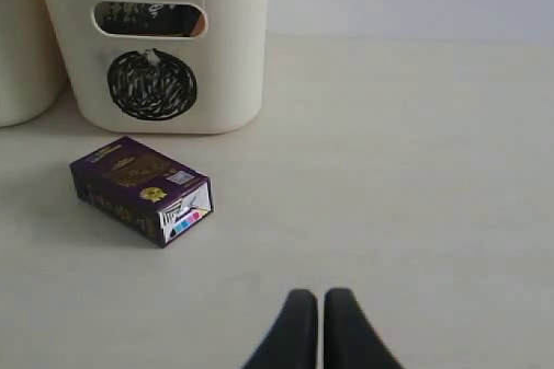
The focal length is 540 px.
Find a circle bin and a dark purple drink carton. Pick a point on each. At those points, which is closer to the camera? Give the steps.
Circle bin: at (233, 61), depth ≈ 43.3 cm
Dark purple drink carton: at (139, 188), depth ≈ 36.4 cm
Compare the depths: 36.4 < 43.3
Closer: dark purple drink carton
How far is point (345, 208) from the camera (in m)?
0.411
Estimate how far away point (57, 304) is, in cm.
32.4
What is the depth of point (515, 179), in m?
0.457
